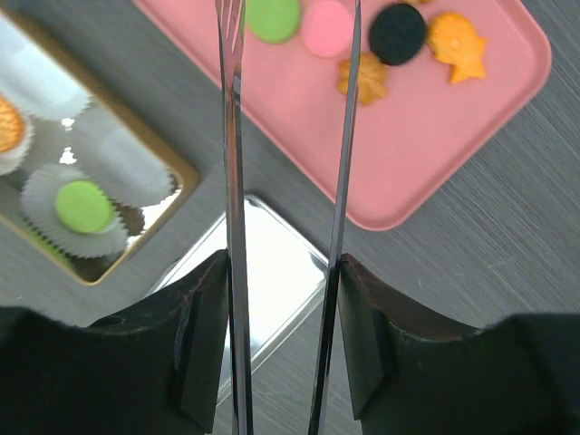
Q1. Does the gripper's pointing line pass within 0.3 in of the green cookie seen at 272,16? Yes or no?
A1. no

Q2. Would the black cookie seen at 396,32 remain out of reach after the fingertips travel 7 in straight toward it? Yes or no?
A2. yes

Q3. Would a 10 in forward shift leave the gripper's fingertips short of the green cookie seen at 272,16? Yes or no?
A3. no

